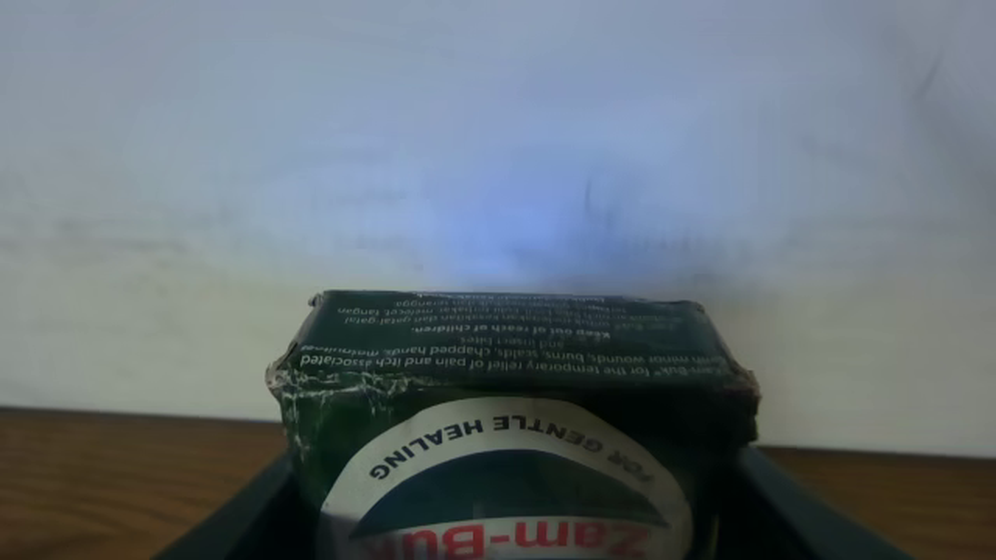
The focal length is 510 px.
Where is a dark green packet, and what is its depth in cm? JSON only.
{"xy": [520, 425], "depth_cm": 6.4}
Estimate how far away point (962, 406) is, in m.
0.22
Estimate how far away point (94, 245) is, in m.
0.21
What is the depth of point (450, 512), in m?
0.07
